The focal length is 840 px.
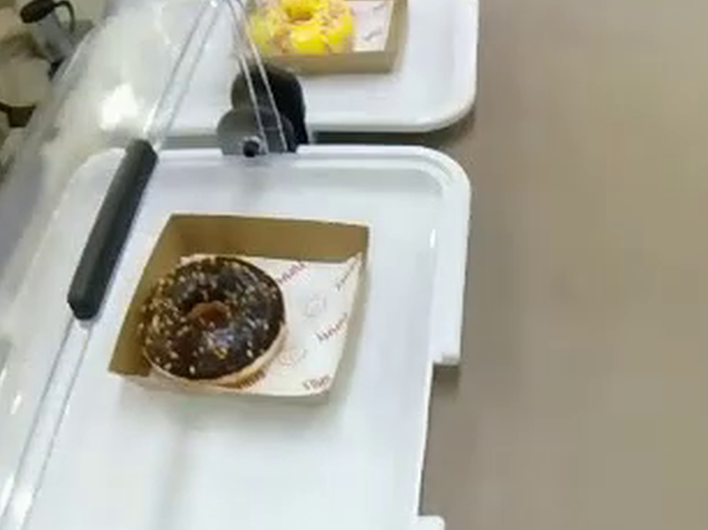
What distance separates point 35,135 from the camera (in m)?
0.438

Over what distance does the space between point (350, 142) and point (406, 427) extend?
252 millimetres

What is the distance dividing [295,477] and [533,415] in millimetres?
145

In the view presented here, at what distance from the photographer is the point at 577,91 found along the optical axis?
665 millimetres

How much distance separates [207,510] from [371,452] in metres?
0.100

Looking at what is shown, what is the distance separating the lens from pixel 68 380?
311 millimetres

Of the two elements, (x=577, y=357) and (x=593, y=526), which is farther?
(x=577, y=357)

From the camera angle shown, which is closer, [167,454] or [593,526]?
[593,526]

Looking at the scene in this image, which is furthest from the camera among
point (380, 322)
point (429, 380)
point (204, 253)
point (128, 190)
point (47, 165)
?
point (204, 253)

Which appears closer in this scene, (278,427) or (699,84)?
(278,427)

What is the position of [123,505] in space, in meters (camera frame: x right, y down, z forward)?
(-0.135, 0.139, 0.464)

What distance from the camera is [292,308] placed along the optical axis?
1.766 feet

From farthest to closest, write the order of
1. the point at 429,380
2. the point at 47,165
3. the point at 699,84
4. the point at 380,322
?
the point at 699,84 → the point at 380,322 → the point at 429,380 → the point at 47,165

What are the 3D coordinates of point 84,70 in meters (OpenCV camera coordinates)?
(-0.153, -0.113, 0.455)

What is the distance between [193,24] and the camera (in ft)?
1.492

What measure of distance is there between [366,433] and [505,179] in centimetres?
23.1

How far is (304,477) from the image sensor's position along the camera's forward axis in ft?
1.519

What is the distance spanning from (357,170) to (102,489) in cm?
28.0

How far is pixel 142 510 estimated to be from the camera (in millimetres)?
461

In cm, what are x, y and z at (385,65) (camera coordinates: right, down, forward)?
(2.5, -16.2, 67.0)

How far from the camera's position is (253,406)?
0.495 metres

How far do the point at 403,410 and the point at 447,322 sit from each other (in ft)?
0.195

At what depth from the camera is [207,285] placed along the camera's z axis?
1.722ft
